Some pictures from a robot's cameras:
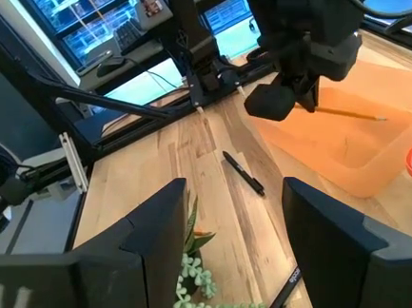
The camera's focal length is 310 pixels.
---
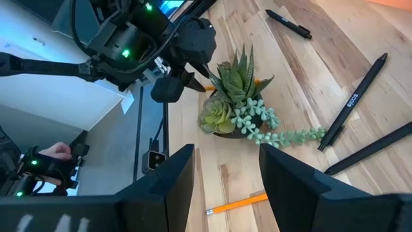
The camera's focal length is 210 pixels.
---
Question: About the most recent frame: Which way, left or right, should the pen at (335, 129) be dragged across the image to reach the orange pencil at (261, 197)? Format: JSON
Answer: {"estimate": "left"}

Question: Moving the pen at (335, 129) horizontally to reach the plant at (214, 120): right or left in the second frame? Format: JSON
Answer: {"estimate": "left"}

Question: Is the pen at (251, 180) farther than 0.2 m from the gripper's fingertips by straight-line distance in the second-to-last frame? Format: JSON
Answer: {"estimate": true}

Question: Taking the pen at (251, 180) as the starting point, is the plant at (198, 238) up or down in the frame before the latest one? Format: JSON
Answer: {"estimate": "down"}

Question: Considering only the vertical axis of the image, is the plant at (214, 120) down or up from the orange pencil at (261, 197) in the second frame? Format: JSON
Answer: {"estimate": "up"}

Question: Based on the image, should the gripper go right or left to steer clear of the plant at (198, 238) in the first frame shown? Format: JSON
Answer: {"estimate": "right"}

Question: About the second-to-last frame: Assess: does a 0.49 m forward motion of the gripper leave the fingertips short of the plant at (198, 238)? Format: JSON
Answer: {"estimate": false}

